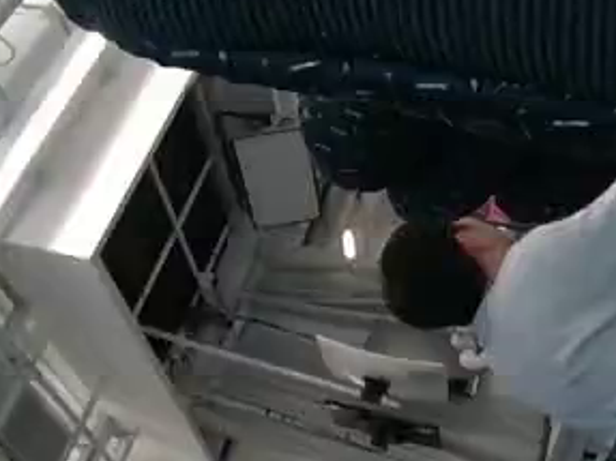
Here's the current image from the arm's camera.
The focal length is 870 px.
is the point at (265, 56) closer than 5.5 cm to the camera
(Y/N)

N

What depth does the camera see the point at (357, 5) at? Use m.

0.078 m

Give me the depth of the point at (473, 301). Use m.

1.195 m

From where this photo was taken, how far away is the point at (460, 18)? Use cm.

7.4 cm

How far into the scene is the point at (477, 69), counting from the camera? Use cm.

7.5 cm

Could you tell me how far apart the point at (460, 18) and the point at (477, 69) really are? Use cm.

0.5 cm

